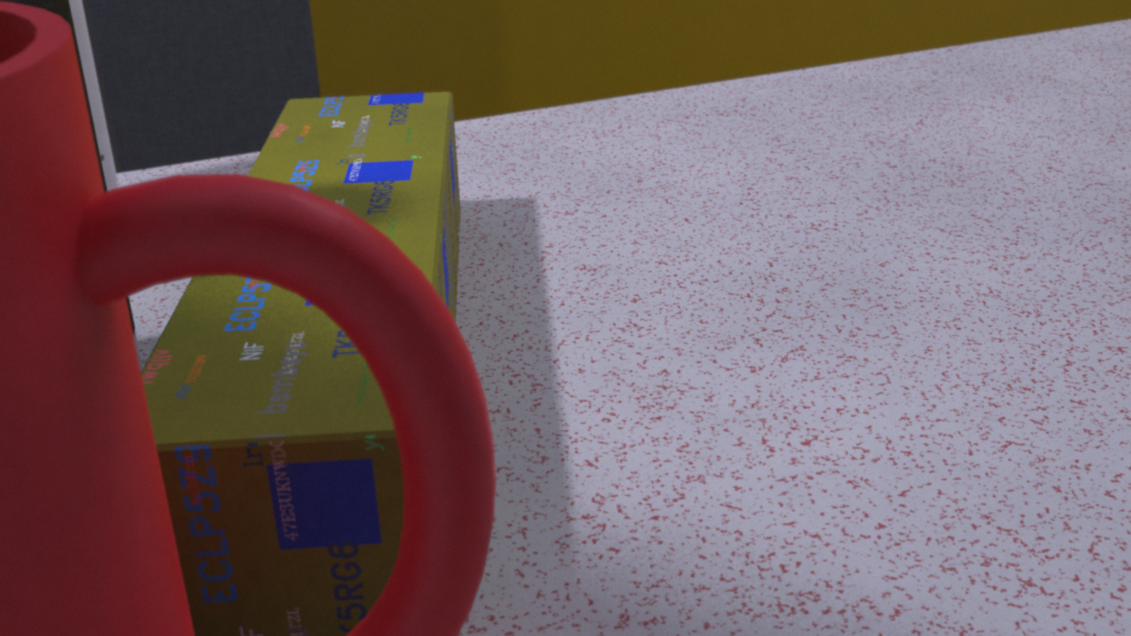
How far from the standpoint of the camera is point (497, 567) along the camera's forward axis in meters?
0.205

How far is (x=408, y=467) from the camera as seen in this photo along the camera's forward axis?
127 mm

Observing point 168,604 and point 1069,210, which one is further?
point 1069,210

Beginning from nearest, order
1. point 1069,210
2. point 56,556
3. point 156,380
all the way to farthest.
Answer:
point 56,556, point 156,380, point 1069,210

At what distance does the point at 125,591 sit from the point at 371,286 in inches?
1.61

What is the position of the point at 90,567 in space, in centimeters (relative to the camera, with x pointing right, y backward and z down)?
(-4.6, -11.7, 2.4)

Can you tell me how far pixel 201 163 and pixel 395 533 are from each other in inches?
10.44

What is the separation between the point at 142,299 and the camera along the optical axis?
311 mm

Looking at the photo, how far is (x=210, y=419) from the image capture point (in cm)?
17.9

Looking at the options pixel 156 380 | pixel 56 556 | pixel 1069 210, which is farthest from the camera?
pixel 1069 210

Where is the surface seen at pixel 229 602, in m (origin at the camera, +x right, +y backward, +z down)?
(-0.051, -0.185, 0.043)

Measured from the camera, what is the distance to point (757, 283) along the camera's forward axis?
0.308 meters

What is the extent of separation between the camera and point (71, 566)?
4.52 inches

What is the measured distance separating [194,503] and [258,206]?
7.8 cm

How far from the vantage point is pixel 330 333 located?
205 millimetres

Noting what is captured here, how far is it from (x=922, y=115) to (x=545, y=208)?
159 millimetres

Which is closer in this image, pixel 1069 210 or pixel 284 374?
pixel 284 374

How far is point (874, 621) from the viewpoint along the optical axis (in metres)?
0.189

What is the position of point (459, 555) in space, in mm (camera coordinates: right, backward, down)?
(-11, -130, 25)

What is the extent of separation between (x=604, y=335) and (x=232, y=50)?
4.388 ft

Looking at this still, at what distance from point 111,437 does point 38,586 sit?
16 mm

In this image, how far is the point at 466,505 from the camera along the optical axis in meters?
0.128

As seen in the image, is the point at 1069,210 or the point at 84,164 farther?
the point at 1069,210
